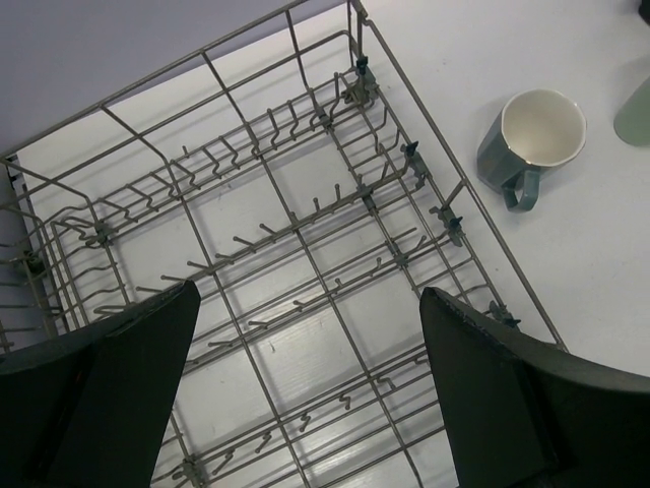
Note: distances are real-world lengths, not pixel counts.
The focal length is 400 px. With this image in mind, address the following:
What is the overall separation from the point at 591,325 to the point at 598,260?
77mm

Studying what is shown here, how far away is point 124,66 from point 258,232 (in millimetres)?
261

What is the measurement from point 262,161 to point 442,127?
0.764ft

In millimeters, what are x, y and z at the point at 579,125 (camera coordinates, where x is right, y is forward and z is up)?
(249, 382, 118)

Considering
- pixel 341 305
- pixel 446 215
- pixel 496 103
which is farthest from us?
pixel 496 103

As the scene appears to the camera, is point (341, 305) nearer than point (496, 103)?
Yes

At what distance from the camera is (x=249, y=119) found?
0.523 metres

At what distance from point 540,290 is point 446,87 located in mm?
280

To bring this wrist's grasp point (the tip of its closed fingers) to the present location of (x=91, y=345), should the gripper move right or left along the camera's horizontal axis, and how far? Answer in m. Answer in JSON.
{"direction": "left", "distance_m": 0.045}

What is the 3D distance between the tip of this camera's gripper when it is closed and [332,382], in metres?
0.329

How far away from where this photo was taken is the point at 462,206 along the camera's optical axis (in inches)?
19.02

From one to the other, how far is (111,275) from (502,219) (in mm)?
483

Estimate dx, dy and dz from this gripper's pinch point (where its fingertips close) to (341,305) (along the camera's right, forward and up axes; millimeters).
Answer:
(27, 316, -51)

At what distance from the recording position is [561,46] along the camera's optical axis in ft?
1.703

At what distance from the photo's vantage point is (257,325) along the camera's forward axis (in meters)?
0.466

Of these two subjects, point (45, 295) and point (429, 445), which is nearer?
point (429, 445)

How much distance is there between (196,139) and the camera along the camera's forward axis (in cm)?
52.1

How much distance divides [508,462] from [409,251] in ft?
1.280

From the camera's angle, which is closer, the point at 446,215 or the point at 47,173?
the point at 446,215

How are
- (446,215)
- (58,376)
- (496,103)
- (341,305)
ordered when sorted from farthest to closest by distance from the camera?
(496,103) → (341,305) → (446,215) → (58,376)

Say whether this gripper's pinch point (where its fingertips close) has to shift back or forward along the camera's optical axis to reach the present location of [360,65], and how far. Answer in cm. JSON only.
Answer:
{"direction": "forward", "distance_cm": 25.3}

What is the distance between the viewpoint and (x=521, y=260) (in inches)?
18.35

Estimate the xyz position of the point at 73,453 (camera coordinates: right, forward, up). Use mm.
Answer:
(-50, 79, -41)

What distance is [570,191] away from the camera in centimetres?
48.0

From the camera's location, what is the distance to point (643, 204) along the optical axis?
47.1 centimetres

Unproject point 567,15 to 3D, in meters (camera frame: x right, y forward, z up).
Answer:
(0.327, 0.528, 0.310)

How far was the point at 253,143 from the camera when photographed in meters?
0.506
